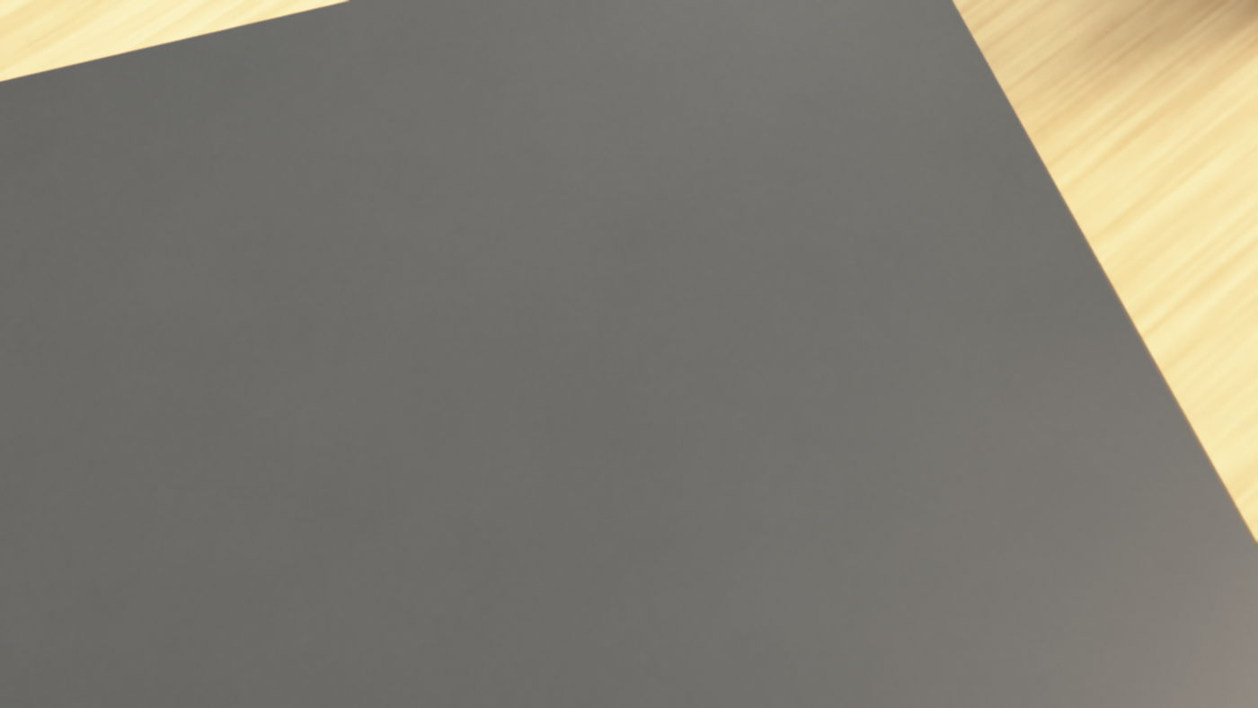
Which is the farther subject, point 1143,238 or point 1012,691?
point 1143,238

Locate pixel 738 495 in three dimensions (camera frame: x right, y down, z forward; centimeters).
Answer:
(1.3, 1.7, 24.7)

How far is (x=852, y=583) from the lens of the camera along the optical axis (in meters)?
0.239

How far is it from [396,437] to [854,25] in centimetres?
9.2

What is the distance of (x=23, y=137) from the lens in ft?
0.941

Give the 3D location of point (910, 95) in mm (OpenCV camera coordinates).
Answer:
(39, -36, 285)

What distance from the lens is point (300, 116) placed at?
0.942 ft

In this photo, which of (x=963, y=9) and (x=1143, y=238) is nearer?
(x=1143, y=238)

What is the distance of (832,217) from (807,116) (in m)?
0.019

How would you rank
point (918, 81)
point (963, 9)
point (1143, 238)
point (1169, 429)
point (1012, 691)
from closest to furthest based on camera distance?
point (1012, 691), point (1169, 429), point (918, 81), point (1143, 238), point (963, 9)

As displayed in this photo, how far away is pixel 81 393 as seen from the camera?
0.260 m

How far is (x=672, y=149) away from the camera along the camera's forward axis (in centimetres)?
28.1

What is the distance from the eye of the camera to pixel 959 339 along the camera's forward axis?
0.260 metres

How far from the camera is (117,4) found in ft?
1.148

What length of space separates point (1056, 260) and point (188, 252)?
0.114 meters

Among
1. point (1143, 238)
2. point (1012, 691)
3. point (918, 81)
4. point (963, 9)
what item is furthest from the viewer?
point (963, 9)

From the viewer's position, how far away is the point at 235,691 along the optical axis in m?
0.234

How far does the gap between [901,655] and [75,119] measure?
139 millimetres

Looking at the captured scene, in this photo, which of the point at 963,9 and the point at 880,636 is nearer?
the point at 880,636

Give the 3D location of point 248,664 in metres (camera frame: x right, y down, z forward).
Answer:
(-0.044, 0.036, 0.236)

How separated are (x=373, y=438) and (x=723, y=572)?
0.155 feet

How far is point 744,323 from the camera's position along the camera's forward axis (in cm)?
26.3
